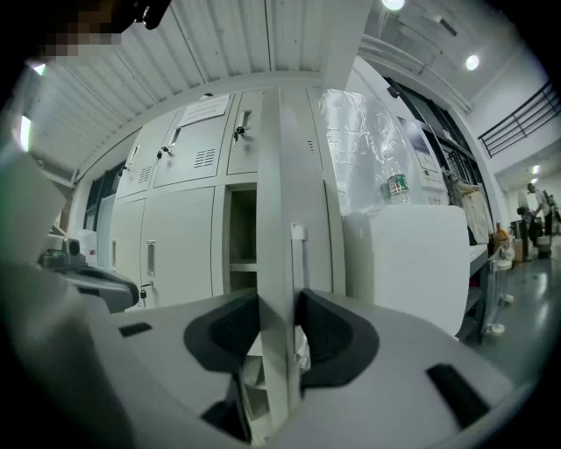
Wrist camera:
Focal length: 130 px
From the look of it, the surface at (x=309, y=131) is 352 mm from the camera.
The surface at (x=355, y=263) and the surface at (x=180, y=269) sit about 453 mm from each other.
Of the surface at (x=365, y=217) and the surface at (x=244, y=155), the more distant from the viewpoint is the surface at (x=244, y=155).
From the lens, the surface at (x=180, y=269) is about 292 mm away.
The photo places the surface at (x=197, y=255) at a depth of 298 mm.
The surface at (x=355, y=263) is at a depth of 293 mm.
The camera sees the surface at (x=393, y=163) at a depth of 356 mm.
